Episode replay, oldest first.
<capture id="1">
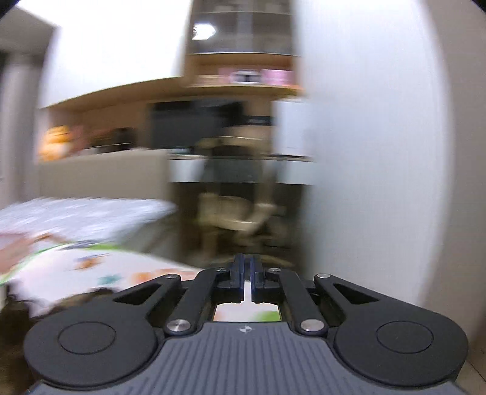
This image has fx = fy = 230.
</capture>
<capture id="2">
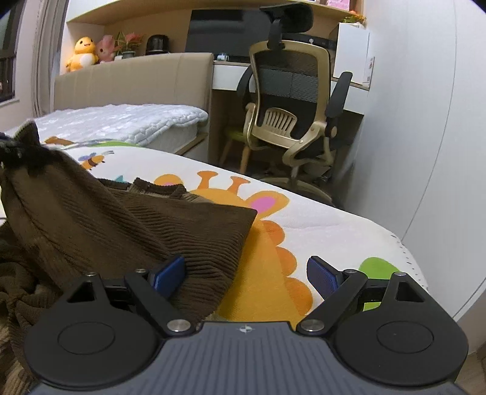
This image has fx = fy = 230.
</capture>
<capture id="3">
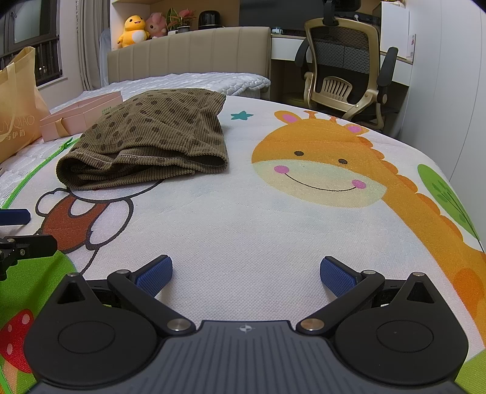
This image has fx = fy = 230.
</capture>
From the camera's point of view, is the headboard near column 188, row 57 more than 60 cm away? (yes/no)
yes
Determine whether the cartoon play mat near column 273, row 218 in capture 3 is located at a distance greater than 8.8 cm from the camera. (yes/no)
yes
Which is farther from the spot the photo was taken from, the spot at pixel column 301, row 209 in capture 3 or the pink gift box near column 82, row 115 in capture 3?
Farther: the pink gift box near column 82, row 115 in capture 3
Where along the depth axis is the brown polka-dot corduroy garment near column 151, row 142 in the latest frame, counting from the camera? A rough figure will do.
The brown polka-dot corduroy garment near column 151, row 142 in the latest frame sits about 23 cm away.
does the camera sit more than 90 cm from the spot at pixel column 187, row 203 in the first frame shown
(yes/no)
yes
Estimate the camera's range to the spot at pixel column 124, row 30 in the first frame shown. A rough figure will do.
Close to 124 cm.
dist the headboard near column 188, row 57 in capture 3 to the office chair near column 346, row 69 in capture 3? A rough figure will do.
Close to 102 cm.
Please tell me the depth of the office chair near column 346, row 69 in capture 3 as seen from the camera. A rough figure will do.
Its depth is about 100 cm.
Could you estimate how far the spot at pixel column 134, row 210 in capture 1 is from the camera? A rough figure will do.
I'd say 108 cm.
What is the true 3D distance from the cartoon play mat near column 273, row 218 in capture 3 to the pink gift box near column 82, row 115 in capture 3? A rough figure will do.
Looks like 51 cm.
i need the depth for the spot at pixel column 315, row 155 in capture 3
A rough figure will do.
I'd say 29 cm.
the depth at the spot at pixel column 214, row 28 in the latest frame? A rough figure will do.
About 149 cm from the camera.
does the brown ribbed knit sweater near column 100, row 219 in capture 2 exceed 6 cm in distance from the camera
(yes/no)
yes
